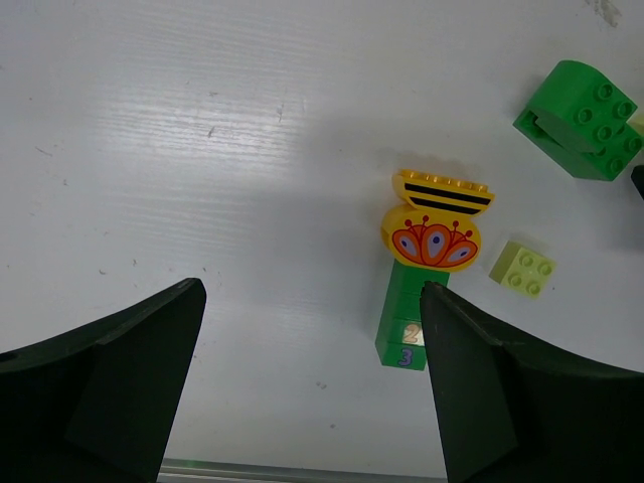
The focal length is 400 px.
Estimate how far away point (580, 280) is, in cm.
30.7
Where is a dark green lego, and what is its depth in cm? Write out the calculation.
Location: (398, 327)
Edge pixels: (398, 367), (421, 269)
Span in the image = √((421 - 398)² + (367 - 269)²) = 101 px
Real span ≈ 7.4 cm
Depth = focal length · real span / span in the image = 400 · 7.4 / 101 = 29.3 cm
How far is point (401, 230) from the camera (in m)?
0.261
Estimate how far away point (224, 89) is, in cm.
26.5
